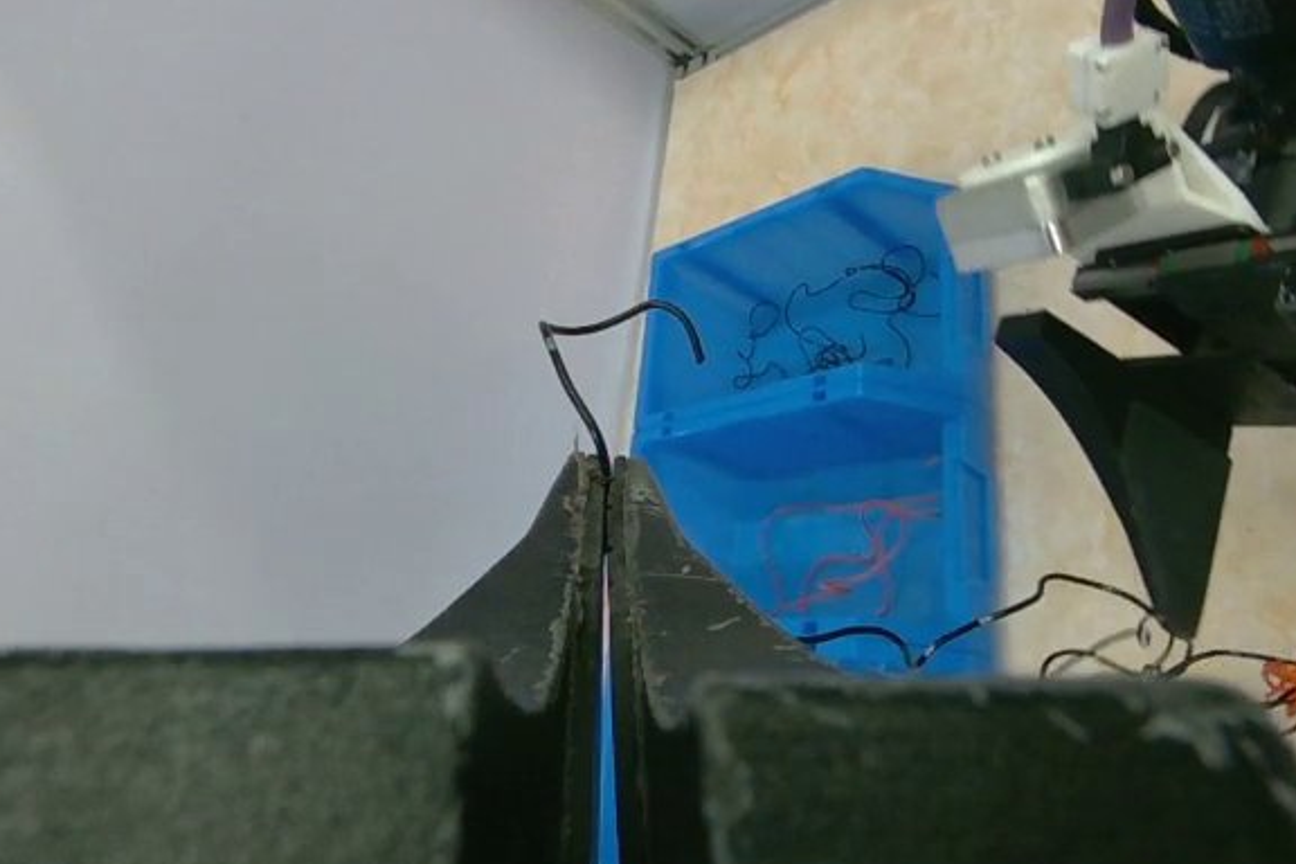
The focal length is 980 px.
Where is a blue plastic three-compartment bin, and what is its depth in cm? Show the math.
Position in the image: (815, 437)
Opposite edges: (634, 416), (989, 406)
Apparent size = √((989 − 634)² + (416 − 406)²) = 355 px
Physical size ≈ 25.0 cm
Distance from the camera = focal length × physical size / apparent size = 980 × 25.0 / 355 = 69.0 cm
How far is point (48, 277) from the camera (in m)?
0.66
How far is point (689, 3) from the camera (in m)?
1.04
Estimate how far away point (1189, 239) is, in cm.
26.8
